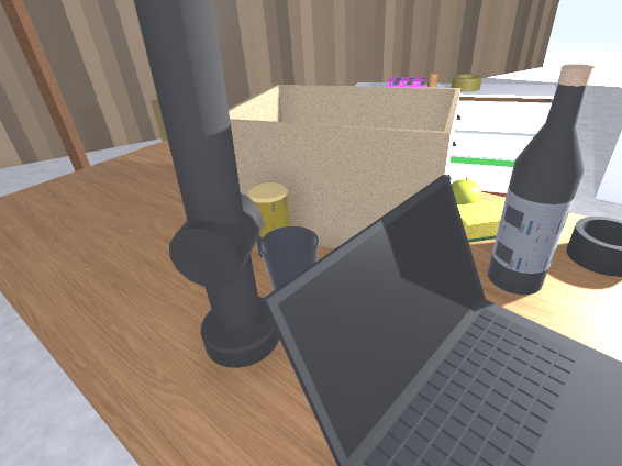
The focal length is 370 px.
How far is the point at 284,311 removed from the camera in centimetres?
31.1

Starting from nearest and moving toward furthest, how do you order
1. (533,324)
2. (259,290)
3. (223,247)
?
1. (223,247)
2. (533,324)
3. (259,290)

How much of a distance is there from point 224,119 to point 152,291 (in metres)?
0.373

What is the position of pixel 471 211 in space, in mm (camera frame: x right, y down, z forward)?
(287, -38, 658)

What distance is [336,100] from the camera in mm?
771

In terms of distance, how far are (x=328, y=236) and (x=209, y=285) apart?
0.961ft

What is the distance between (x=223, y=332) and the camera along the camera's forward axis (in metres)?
0.460

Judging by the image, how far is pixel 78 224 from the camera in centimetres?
79.0

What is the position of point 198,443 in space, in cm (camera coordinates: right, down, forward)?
(-11.7, 21.9, 38.9)

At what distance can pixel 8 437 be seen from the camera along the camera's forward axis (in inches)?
42.24

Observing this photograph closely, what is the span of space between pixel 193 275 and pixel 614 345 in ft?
1.670

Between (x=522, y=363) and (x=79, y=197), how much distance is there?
0.966 meters

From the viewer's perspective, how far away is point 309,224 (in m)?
0.652

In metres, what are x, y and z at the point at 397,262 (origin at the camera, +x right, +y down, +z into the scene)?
(0.094, 0.032, 0.404)

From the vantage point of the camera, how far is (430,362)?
433 millimetres

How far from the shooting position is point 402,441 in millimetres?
364

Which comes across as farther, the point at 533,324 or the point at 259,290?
the point at 259,290

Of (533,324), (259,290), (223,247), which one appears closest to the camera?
(223,247)

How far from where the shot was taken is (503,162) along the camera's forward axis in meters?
1.656

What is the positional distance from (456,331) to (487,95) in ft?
4.165

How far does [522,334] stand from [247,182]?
47.2 centimetres
